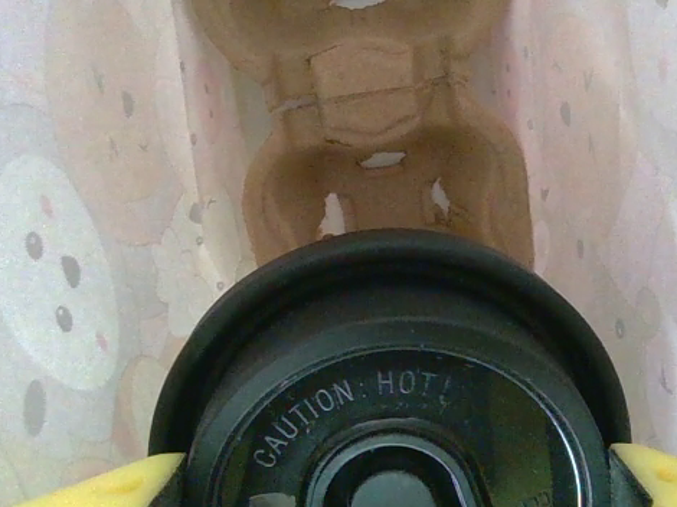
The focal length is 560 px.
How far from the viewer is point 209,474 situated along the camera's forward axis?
80 millimetres

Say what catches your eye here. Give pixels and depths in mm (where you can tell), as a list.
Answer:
- patterned bag [39, 202]
- takeout coffee [391, 418]: 81 mm
- brown pulp cup carrier [356, 74]

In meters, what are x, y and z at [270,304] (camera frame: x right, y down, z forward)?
(-0.011, 0.008, 0.091)

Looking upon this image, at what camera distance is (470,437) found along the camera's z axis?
8.1cm

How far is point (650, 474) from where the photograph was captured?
0.245ft

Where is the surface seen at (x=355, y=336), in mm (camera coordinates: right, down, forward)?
(2, 11, 77)

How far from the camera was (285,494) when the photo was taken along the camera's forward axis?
83 mm

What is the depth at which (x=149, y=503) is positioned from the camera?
0.07m

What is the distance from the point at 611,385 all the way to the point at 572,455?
17mm

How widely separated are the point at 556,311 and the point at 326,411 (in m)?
0.04

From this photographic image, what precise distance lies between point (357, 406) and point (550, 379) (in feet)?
0.09

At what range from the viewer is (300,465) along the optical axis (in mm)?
82

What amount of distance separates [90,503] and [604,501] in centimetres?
7.4

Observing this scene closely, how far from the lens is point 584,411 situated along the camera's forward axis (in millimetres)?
79

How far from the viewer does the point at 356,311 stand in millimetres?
81
